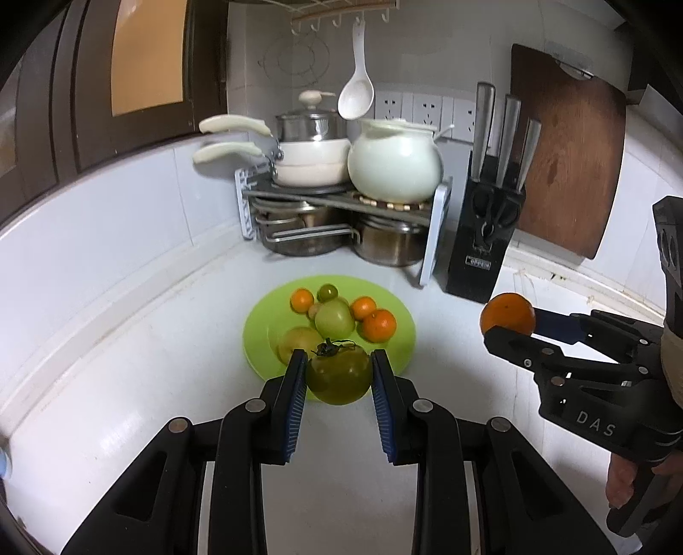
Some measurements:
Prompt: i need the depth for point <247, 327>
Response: I'd estimate 12.7 inches.

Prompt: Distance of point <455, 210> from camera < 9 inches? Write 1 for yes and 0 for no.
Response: 0

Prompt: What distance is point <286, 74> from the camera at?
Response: Its depth is about 16.0 inches.

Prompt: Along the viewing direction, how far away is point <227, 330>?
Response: 13.5 inches.

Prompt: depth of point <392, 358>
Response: Looks like 11.6 inches.

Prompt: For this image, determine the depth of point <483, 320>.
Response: 6.1 inches, roughly.

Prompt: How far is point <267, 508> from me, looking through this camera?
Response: Approximately 6.4 inches.

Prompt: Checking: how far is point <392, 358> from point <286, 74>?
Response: The distance is about 22.4 inches.

